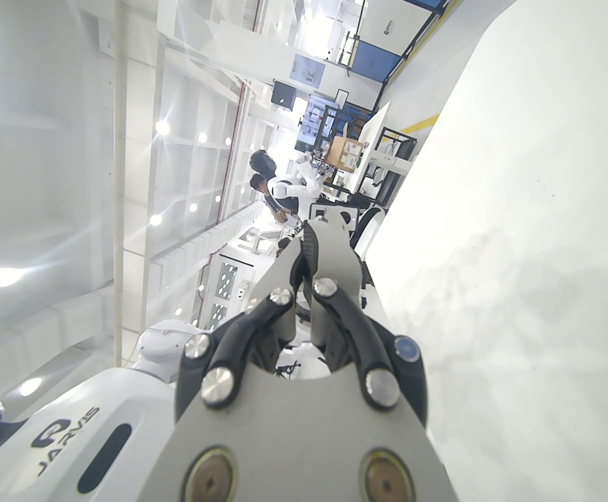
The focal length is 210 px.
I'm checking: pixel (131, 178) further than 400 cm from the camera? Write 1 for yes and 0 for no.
0
